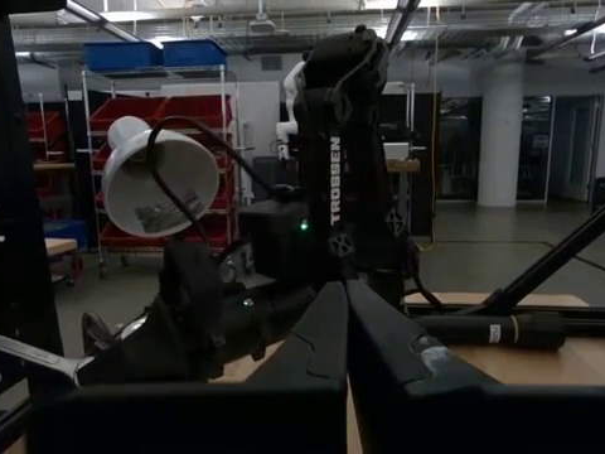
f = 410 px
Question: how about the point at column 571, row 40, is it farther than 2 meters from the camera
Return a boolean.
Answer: true

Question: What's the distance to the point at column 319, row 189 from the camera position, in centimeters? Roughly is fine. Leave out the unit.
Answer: 41

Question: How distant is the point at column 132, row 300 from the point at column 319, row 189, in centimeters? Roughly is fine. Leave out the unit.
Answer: 279

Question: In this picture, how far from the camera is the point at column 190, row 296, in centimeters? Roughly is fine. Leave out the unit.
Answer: 28

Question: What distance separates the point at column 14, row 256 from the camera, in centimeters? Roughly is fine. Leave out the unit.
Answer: 40

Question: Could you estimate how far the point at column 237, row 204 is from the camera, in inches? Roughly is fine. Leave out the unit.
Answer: 142

